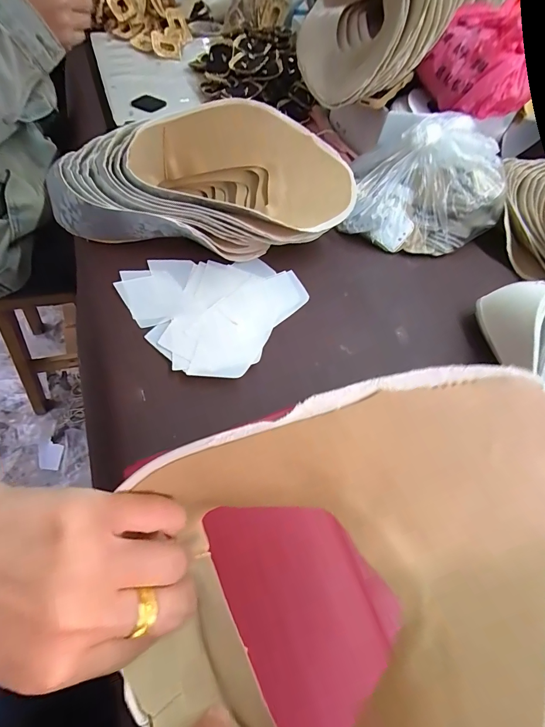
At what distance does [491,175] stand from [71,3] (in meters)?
0.60

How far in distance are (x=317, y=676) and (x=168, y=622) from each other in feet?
0.35

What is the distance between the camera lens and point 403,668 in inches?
5.43

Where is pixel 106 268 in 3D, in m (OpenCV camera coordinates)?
(-0.211, -0.121, 0.452)

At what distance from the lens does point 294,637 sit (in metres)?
0.21

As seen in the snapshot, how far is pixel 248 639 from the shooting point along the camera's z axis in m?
0.21

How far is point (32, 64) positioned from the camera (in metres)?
0.51

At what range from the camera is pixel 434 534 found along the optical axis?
0.15 meters

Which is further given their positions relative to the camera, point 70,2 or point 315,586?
point 70,2

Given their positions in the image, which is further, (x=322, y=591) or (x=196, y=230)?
(x=196, y=230)

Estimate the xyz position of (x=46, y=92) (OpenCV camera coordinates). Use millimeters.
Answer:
(-354, -424, 554)

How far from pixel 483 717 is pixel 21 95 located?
0.74 metres

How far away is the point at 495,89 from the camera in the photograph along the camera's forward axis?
1.558ft

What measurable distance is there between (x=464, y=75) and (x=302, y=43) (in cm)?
22.5

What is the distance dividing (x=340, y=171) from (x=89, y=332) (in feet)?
1.41

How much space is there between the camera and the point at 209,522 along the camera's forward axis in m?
0.23

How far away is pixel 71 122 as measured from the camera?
65.5cm

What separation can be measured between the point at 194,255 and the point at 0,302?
518 millimetres

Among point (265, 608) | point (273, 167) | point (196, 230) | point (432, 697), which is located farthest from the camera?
point (273, 167)

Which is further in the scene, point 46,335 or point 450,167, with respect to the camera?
point 46,335

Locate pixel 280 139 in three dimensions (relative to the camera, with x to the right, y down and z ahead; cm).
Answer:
(1.0, -25.7, 40.7)

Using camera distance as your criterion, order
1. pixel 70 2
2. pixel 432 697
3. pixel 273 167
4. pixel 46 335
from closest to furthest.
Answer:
pixel 432 697 → pixel 273 167 → pixel 70 2 → pixel 46 335

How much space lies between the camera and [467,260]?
0.47 metres
